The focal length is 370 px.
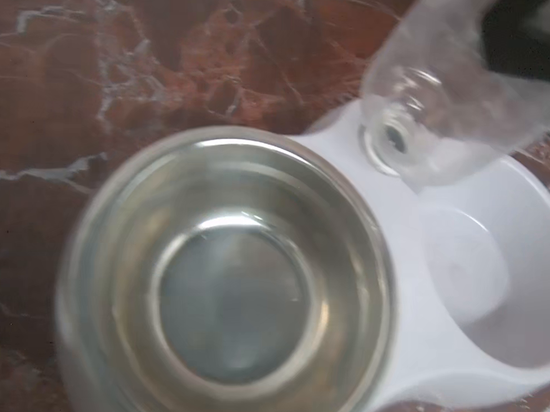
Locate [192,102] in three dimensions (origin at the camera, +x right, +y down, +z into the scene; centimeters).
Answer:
(-4.8, -5.6, 23.8)

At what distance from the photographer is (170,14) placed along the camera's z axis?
25.9 centimetres

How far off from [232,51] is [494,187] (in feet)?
0.63

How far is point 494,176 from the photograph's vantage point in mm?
238

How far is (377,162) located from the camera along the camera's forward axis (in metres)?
0.20

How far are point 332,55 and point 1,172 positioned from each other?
0.722 feet

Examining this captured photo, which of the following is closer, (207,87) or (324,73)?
(207,87)

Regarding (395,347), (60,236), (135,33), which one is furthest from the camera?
(135,33)

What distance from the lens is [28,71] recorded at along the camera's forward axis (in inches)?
8.43

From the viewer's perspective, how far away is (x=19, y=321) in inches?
6.58

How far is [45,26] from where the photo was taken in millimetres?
228

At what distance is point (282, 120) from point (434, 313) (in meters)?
0.15

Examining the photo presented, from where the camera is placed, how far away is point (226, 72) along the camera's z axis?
0.26 metres

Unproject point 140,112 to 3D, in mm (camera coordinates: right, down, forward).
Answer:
(-74, -47, 225)

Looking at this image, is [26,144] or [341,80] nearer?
[26,144]

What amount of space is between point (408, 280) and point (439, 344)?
0.03 meters

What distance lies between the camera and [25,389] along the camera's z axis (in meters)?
0.16

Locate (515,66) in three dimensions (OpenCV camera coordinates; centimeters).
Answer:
(6.5, -3.5, 10.0)

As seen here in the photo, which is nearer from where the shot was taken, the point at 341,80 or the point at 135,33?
the point at 135,33

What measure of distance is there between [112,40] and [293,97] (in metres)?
0.11

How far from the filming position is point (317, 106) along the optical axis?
0.885 ft

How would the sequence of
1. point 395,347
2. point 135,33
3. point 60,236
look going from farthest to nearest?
point 135,33 > point 60,236 > point 395,347
